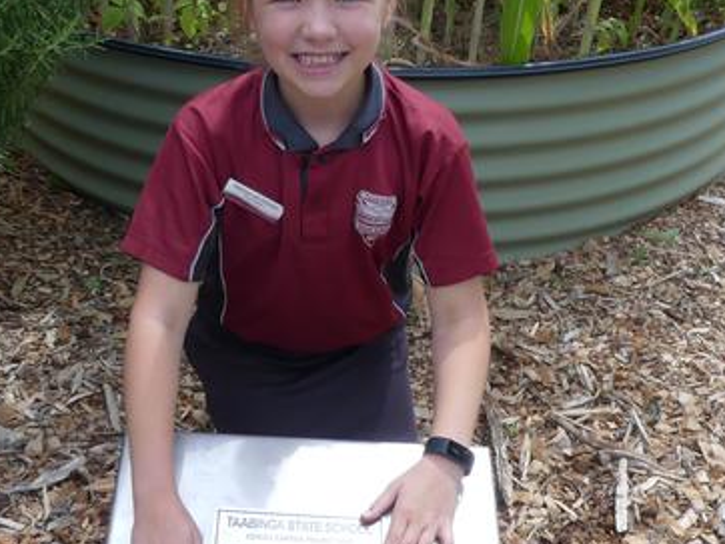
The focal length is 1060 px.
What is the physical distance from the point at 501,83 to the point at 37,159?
1.01 m

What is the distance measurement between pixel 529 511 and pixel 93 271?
94 cm

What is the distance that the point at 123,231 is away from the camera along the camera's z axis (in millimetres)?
2127

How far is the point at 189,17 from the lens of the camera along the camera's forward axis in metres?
2.09

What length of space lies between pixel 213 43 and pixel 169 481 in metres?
1.25

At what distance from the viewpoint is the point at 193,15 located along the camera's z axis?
2.10m

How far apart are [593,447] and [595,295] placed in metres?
0.43

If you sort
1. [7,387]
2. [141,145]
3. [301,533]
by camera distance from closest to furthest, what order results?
[301,533] → [7,387] → [141,145]

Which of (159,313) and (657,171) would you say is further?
(657,171)

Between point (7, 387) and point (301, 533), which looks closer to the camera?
point (301, 533)

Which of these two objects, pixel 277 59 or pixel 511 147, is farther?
pixel 511 147

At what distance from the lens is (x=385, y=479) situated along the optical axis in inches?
51.7

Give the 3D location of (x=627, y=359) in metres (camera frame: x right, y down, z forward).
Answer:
(0.49, 0.16, 1.97)

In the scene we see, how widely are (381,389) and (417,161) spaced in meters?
0.42

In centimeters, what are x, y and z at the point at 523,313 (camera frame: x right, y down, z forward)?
(31, 8, 205)

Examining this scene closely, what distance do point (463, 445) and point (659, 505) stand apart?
1.70ft

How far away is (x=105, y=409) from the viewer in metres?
1.74

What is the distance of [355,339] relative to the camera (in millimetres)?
1595

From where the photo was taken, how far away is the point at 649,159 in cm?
224

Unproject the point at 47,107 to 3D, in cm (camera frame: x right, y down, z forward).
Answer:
(-65, -34, 216)

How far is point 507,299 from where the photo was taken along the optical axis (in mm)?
2084

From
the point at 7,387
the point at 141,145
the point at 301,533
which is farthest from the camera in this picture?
the point at 141,145

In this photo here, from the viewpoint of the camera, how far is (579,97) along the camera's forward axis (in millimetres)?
2029
